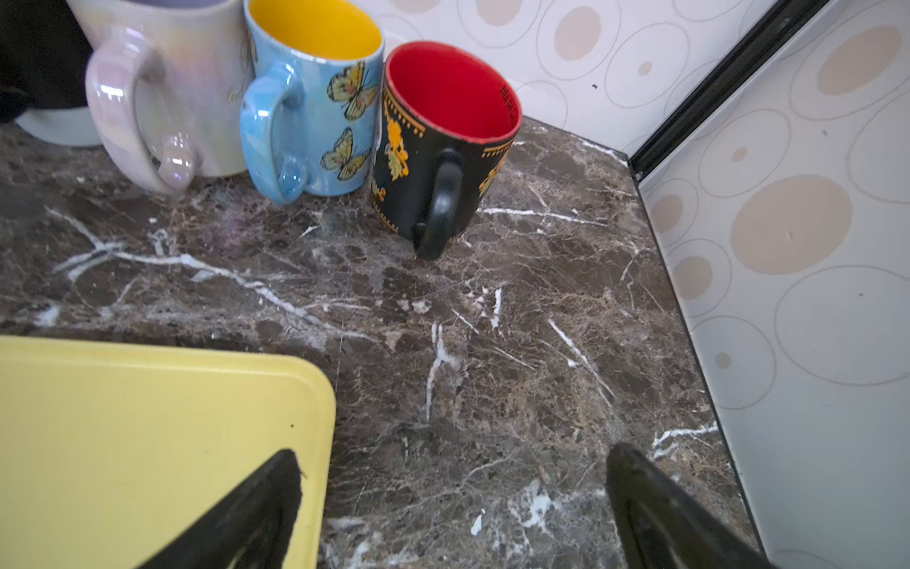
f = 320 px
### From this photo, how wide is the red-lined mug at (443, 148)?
about 0.089 m

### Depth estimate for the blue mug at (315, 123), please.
about 0.217 m

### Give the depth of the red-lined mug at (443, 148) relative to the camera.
about 0.208 m

